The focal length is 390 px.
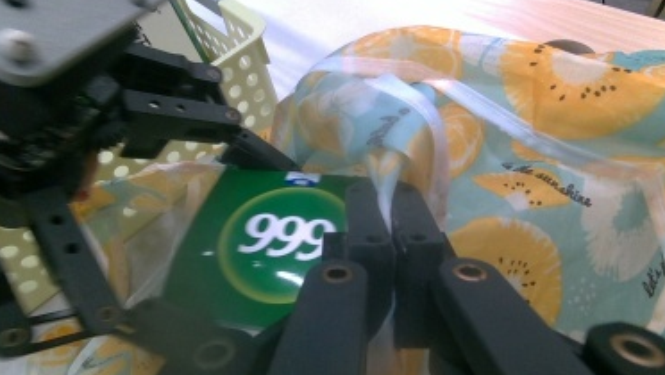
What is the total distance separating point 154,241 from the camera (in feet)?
0.831

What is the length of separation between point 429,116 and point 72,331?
0.417 feet

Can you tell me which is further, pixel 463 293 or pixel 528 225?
pixel 528 225

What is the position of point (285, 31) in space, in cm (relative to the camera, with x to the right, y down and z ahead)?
(-4.7, -15.7, 39.2)

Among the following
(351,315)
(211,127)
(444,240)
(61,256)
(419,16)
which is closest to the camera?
(351,315)

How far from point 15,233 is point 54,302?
0.065m

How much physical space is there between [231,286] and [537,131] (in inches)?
5.38

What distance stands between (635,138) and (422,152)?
3.80 inches

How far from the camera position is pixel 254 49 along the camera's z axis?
0.253m

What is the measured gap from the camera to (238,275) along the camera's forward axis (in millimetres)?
143

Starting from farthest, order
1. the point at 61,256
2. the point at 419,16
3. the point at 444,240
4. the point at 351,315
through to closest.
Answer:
the point at 419,16 > the point at 61,256 > the point at 444,240 > the point at 351,315

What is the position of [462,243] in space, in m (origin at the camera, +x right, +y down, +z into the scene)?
(0.048, 0.021, 0.142)

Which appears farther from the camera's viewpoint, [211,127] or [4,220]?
[211,127]

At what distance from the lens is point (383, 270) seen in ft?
0.259

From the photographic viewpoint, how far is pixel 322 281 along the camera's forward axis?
6.8cm

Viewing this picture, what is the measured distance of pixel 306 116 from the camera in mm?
169

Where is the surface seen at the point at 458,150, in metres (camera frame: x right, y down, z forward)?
(0.052, -0.015, 0.157)

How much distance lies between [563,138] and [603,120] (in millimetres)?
15

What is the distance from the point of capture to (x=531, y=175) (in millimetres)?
155

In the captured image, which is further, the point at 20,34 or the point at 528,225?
the point at 528,225

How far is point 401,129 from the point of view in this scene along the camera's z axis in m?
0.106

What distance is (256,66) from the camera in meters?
0.266

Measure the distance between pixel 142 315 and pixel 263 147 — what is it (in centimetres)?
8.6
